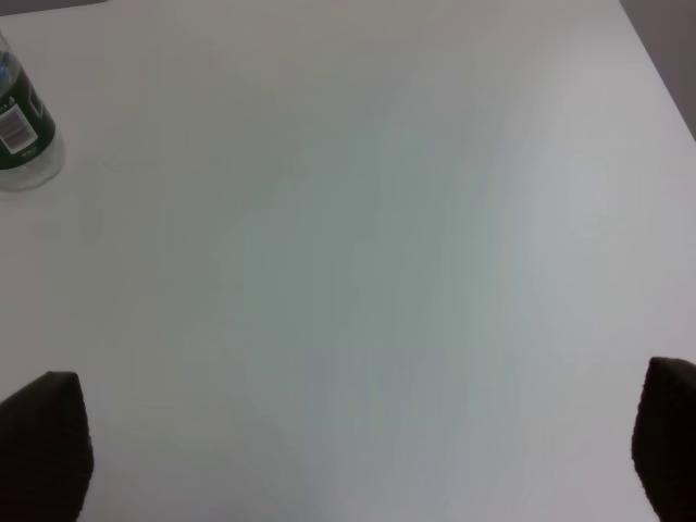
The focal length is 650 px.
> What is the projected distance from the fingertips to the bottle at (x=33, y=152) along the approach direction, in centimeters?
36.1 cm
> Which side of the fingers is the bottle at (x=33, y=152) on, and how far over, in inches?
Left by 8.8 in
